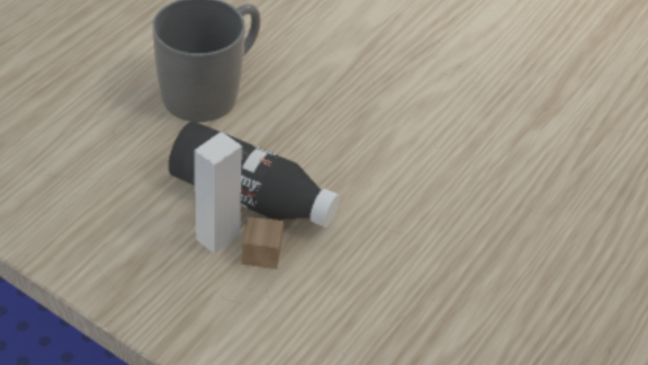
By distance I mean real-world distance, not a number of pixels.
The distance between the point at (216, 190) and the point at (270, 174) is 2.7 inches.
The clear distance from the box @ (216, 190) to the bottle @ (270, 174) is 0.4 inches.
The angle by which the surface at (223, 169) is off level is 89 deg.
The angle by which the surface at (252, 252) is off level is 89 deg.
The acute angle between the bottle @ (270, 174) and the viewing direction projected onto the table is 68 deg.
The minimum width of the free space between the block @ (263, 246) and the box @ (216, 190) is 0.3 inches.
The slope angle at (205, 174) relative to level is 90 deg.
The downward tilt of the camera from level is 47 deg.
